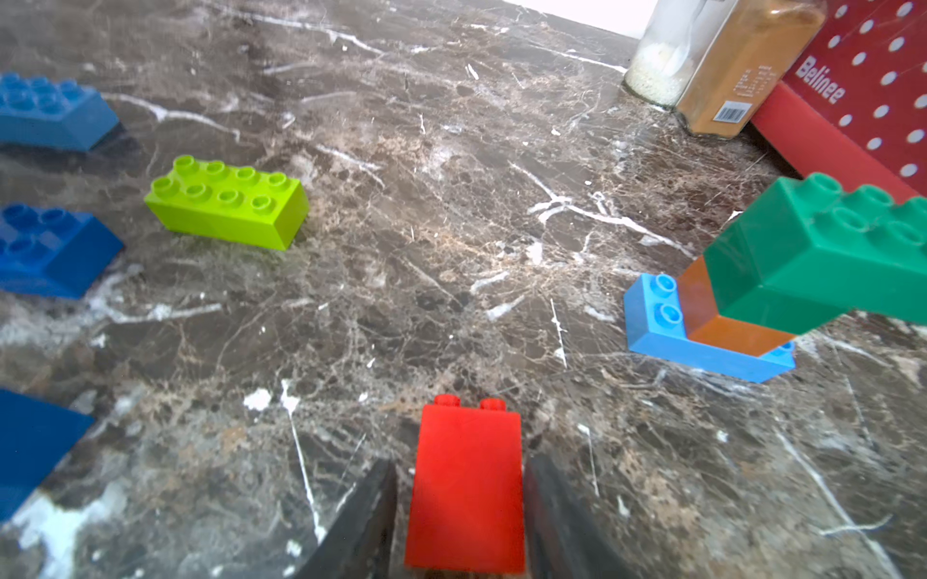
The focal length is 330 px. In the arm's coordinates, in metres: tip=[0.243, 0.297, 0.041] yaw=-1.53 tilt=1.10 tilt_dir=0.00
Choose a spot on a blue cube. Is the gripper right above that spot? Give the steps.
Blue cube: at (654, 324)
Going straight down, the gripper lands at: (464, 473)
Error right in the picture ≈ 0.086 m
Error up in the picture ≈ 0.059 m
Picture right, in the arm's axes = (cos(yaw), sin(yaw)) = (cos(-1.53), sin(-1.53)) = (0.041, -0.999)
Picture up, in the arm's axes = (-sin(yaw), cos(yaw)) = (0.999, 0.041)
Move = error right × picture right + error up × picture up = 0.086 × (0.041, -0.999) + 0.059 × (0.999, 0.041) = (0.062, -0.083) m
Goal = tip + move = (0.243, 0.297) + (0.062, -0.083) = (0.305, 0.214) m
Length of the move = √(0.062² + (-0.083)²) = 0.104 m
Lined up (within 0.02 m)? 0.104 ≥ 0.02, so no
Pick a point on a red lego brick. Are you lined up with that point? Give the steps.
Red lego brick: at (465, 515)
Going straight down, the gripper lands at: (464, 473)
Error right in the picture ≈ 0.001 m
Error up in the picture ≈ -0.010 m
Picture right, in the arm's axes = (cos(yaw), sin(yaw)) = (cos(-1.53), sin(-1.53)) = (0.041, -0.999)
Picture up, in the arm's axes = (-sin(yaw), cos(yaw)) = (0.999, 0.041)
Move = error right × picture right + error up × picture up = 0.001 × (0.041, -0.999) + (-0.010) × (0.999, 0.041) = (-0.010, -0.001) m
Goal = tip + move = (0.243, 0.297) + (-0.010, -0.001) = (0.233, 0.296) m
Length of the move = √((-0.010)² + (-0.001)²) = 0.010 m
Lined up (within 0.02 m)? 0.010 < 0.02, so yes
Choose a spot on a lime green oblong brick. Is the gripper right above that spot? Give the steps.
Lime green oblong brick: at (217, 199)
Going straight down, the gripper lands at: (464, 473)
Error right in the picture ≈ -0.118 m
Error up in the picture ≈ 0.106 m
Picture right, in the arm's axes = (cos(yaw), sin(yaw)) = (cos(-1.53), sin(-1.53)) = (0.041, -0.999)
Picture up, in the arm's axes = (-sin(yaw), cos(yaw)) = (0.999, 0.041)
Move = error right × picture right + error up × picture up = -0.118 × (0.041, -0.999) + 0.106 × (0.999, 0.041) = (0.101, 0.122) m
Goal = tip + move = (0.243, 0.297) + (0.101, 0.122) = (0.344, 0.419) m
Length of the move = √(0.101² + 0.122²) = 0.158 m
Lined up (within 0.02 m)? 0.158 ≥ 0.02, so no
